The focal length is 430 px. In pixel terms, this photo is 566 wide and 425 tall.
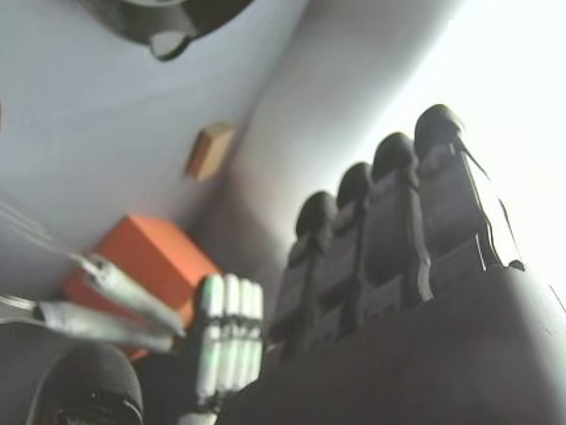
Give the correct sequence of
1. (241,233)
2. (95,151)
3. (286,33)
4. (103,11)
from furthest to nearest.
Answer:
(241,233)
(286,33)
(95,151)
(103,11)

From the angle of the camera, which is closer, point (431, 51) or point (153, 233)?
point (431, 51)

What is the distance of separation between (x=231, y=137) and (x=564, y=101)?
0.295m

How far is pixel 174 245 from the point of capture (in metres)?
0.485

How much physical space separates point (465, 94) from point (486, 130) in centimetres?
3.7

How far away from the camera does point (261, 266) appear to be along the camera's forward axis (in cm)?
58.7

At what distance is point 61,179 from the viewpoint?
320mm

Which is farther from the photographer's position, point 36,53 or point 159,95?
point 159,95

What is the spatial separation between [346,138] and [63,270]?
0.299 metres

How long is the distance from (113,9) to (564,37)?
30.4 cm

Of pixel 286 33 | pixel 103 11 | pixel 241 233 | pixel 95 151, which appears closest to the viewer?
pixel 103 11

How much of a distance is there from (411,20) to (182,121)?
20.4 centimetres

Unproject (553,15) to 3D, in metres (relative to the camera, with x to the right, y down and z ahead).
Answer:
(0.195, -0.142, 0.320)

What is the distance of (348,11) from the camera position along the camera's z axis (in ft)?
1.272

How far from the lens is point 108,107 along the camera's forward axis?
0.302 metres

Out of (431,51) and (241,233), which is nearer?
(431,51)

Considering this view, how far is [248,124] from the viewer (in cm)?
48.5

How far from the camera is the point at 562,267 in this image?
395mm

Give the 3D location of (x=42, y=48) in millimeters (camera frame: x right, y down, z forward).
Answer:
(-118, -80, 232)

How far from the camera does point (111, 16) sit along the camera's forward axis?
0.226m

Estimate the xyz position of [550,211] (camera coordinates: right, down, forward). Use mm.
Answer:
(240, -2, 379)

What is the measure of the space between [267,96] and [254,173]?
0.302 ft

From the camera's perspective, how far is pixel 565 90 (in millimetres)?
337
